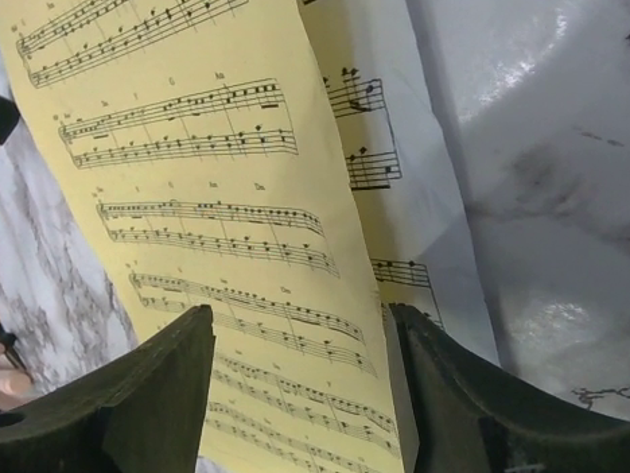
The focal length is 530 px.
Pick the nearer of the spot at pixel (152, 233) and the spot at pixel (279, 155). -> The spot at pixel (279, 155).
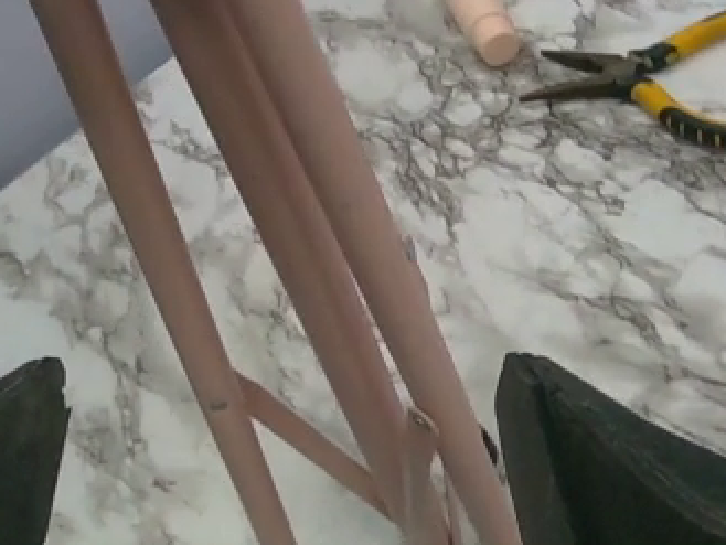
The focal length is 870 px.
Pick the nearer of the spot at pixel (188, 464) and the spot at pixel (374, 95). -> The spot at pixel (188, 464).
